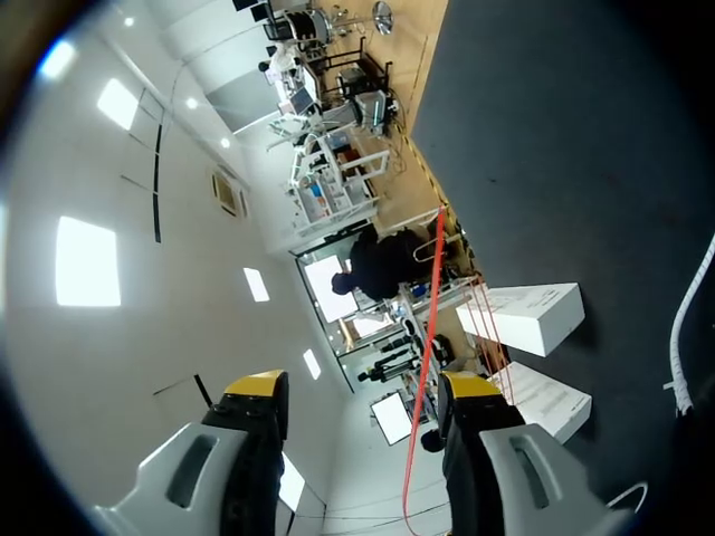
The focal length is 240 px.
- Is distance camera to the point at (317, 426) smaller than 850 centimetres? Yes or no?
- yes
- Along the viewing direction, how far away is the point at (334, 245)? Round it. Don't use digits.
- five hundred ninety-eight centimetres
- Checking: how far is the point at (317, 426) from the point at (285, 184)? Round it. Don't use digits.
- four hundred ninety centimetres
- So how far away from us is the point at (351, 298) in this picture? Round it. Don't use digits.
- two hundred thirty-nine centimetres
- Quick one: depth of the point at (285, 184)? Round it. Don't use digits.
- four hundred seventy-five centimetres
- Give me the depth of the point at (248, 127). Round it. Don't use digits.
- four hundred seventy-four centimetres
